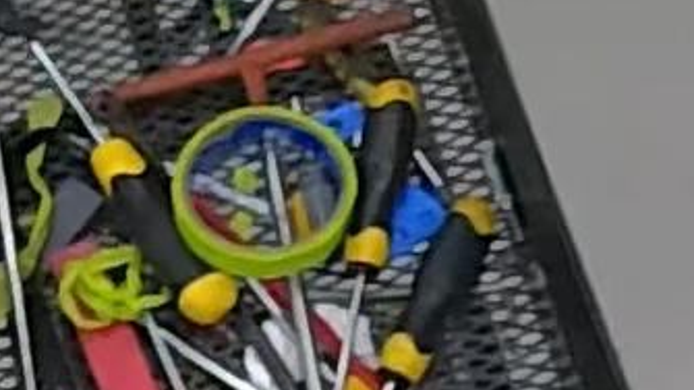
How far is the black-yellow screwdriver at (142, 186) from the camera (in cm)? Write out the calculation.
Edges: (30, 46), (227, 317)
Real span parallel to the image plane ≈ 17.4 cm
Span in the image = √((227 − 30)² + (317 − 46)²) = 335 px
Focal length ≈ 1430 px
Depth = focal length × real span ÷ span in the image = 1430 × 17.4 ÷ 335 = 74.3 cm
